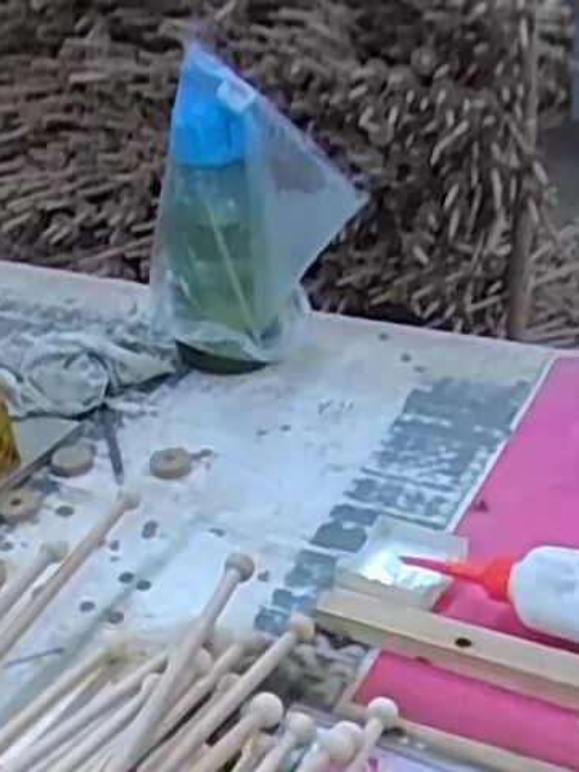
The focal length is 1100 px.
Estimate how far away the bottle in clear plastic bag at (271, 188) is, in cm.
103.3
